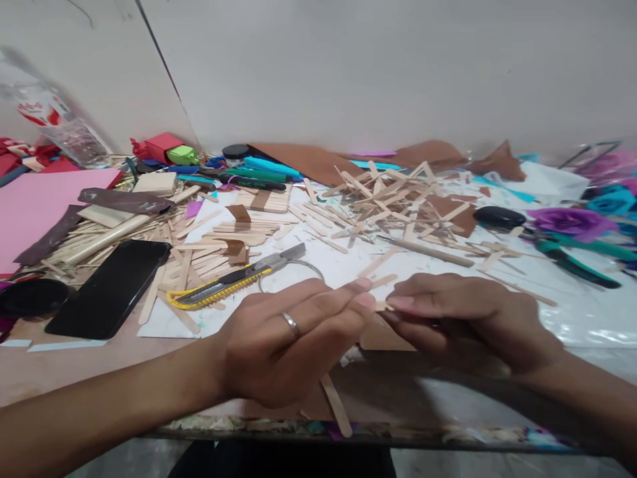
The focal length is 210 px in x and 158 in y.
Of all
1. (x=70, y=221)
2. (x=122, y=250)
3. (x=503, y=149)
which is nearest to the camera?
(x=122, y=250)

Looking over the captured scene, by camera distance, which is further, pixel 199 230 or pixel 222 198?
pixel 222 198

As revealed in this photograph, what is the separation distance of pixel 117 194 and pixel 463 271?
55.6cm

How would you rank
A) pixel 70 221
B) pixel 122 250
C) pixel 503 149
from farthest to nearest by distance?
pixel 503 149 > pixel 70 221 > pixel 122 250

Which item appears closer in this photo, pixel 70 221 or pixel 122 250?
pixel 122 250

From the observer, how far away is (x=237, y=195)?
0.364 metres

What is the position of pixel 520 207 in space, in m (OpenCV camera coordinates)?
(0.345, -0.072, 0.421)

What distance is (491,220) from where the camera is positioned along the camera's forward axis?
375 mm

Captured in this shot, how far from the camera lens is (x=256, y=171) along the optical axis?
40.5 cm

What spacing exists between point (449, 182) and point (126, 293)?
575 mm

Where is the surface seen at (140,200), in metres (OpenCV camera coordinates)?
(-0.305, -0.087, 0.324)

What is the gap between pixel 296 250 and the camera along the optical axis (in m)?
0.292

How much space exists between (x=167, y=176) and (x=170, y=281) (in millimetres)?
306

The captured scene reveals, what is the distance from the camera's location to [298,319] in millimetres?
109

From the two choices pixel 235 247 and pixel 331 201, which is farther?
pixel 331 201

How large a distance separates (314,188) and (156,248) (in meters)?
0.295

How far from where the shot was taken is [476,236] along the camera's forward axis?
0.367m

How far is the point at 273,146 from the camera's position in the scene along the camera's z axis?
0.421 metres

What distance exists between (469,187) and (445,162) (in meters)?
0.077

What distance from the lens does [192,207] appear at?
0.348 meters

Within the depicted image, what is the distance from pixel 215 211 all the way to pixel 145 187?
0.156 m

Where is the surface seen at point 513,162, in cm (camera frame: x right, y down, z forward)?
(34.4, -18.2, 43.6)

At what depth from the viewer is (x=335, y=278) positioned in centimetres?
27.6
